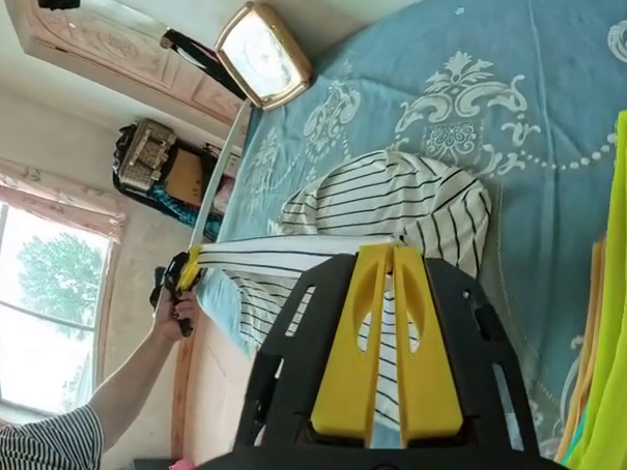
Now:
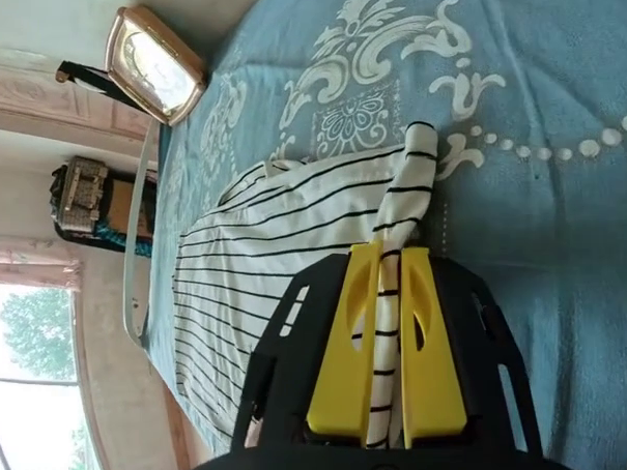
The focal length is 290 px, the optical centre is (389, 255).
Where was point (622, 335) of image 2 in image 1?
[582, 245]
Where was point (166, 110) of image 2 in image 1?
[262, 96]
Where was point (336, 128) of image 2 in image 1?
[441, 139]
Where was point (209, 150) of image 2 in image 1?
[316, 136]
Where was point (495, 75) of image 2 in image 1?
[536, 125]
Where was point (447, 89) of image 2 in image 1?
[510, 129]
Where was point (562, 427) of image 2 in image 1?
[553, 291]
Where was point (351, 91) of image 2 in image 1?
[453, 119]
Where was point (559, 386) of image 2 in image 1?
[552, 269]
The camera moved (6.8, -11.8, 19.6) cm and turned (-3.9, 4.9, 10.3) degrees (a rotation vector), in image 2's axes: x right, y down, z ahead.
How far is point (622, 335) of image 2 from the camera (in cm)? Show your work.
In image 1: (582, 245)
Lens distortion: too large to triangulate
Estimated depth ≈ 12.9 cm
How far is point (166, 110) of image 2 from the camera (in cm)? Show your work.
In image 1: (262, 96)
Lens distortion: too large to triangulate
Estimated depth ≈ 88.6 cm
